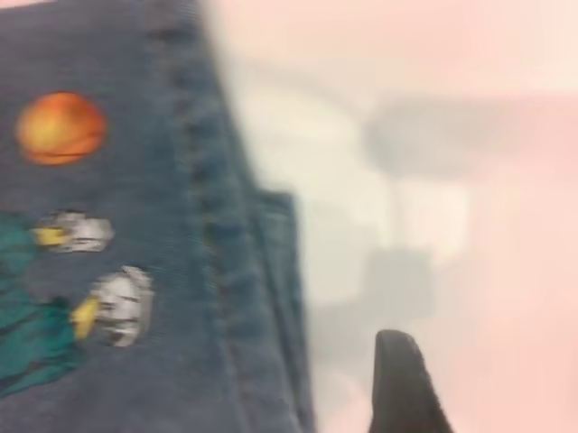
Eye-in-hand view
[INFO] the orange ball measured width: 3 cm
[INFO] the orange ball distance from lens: 22 cm
